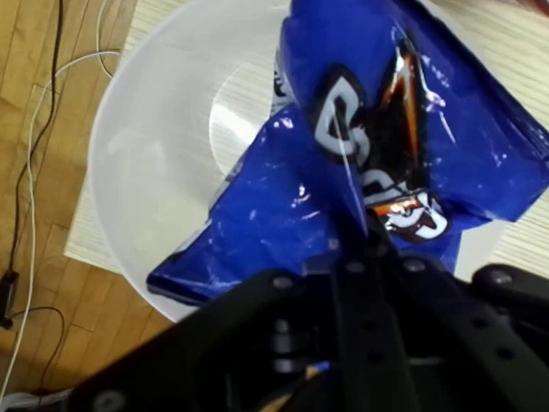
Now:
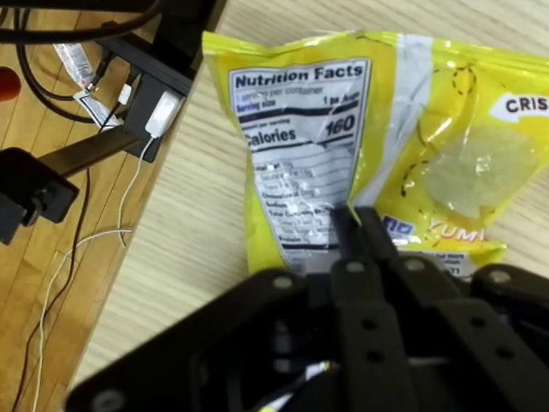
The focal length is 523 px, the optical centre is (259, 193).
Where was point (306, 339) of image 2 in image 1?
on the gripper
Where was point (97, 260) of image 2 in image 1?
[78, 91]
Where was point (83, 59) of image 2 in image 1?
out of view
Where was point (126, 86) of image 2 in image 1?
out of view
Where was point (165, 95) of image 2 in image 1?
out of view
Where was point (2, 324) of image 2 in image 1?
out of view
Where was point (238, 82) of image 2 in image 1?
out of view
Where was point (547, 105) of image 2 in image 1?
out of view
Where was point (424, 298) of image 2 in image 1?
on the gripper
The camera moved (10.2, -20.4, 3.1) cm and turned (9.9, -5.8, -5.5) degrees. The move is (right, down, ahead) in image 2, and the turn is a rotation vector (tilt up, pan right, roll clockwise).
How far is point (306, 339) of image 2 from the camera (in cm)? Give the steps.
Match in image 1: it moves with the camera, so can't triangulate
Depth: about 12.4 cm
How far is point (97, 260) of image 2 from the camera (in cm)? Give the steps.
Match in image 1: (78, 91)
Lens distortion: small
Without the rotation = (78, 91) rotated by (-9.9, 5.8, 5.5) degrees = (144, 171)
Disparity in y = 171 - 260 = -89 px
Pixels from centre = 171 - 193 = -22 px
Depth = (focal length * move down - pixels from centre * move ahead) / disparity = (523 * (-20.4) - (-22) * 3.1) / (-89) = (-10669.2 - (-68.2)) / (-89) = -10601 / (-89) = 119.1 cm
